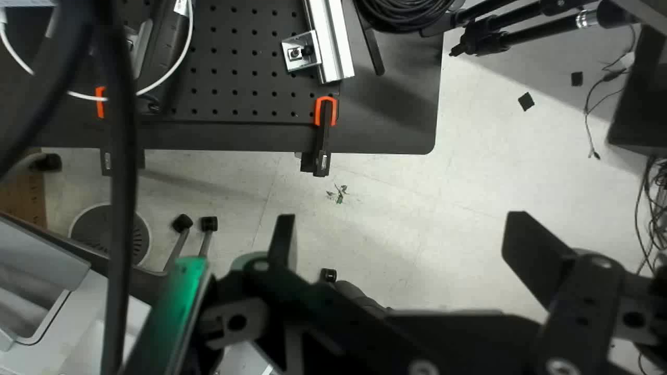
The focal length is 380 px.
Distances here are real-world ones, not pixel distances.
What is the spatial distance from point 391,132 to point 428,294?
43.86 inches

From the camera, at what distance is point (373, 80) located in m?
0.547

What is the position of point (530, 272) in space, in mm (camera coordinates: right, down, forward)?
(72, 31, 140)

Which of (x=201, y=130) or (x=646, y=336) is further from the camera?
(x=201, y=130)

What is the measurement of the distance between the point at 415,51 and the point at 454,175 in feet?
3.236

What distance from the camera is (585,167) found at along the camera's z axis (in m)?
1.591

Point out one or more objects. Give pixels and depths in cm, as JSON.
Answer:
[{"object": "black table", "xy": [391, 114], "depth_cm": 56.3}]

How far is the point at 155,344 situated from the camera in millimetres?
84

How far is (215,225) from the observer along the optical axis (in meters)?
1.252

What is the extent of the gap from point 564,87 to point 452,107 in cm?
48.7

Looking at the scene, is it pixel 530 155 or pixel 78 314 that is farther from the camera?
pixel 530 155

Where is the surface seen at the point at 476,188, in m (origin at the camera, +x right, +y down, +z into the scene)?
(0.559, 0.003, 1.499)

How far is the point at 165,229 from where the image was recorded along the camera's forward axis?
1.242 m

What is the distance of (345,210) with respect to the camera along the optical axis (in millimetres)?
1379

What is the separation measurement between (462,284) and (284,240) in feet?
5.133

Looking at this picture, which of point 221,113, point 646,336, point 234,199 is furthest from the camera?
point 234,199

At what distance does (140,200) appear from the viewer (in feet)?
3.969

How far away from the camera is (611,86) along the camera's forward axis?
154.5 cm
